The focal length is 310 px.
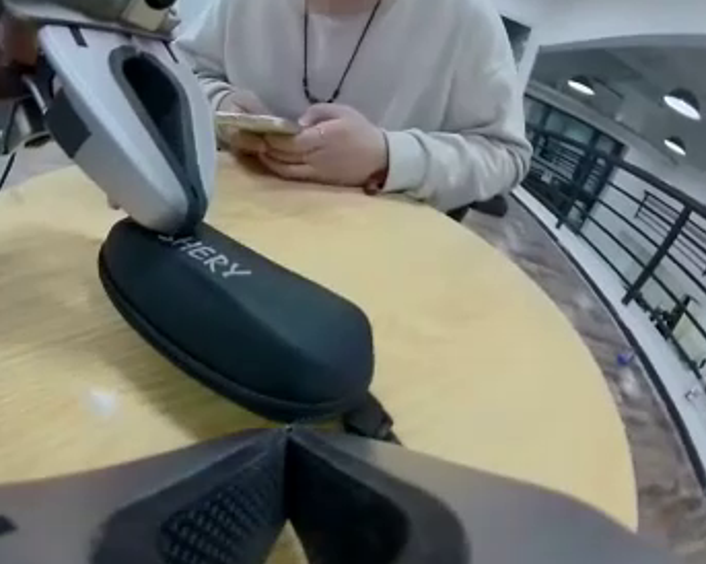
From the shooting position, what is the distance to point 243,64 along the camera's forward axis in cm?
44.6

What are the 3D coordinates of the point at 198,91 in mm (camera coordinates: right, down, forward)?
(-85, -112, 148)

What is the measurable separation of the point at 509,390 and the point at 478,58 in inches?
17.91

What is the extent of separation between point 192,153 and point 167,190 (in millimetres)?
31

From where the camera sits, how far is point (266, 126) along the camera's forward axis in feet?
0.90

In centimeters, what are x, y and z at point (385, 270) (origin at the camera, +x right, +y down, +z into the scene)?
(2.9, -1.0, 27.2)

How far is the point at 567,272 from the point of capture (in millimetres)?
2466

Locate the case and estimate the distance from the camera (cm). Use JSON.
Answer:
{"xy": [233, 307], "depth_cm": 10.6}

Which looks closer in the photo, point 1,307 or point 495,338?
point 1,307

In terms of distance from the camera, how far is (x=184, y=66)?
143 millimetres

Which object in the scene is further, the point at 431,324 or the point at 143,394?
the point at 431,324

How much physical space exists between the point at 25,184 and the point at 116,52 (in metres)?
0.27

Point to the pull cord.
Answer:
[369, 418]

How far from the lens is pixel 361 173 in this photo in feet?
1.29

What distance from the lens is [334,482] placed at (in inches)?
3.25

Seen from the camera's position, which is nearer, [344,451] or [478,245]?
[344,451]

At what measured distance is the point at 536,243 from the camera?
2775 mm

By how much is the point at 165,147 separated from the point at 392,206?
310 millimetres

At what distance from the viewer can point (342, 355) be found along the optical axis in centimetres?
11.0
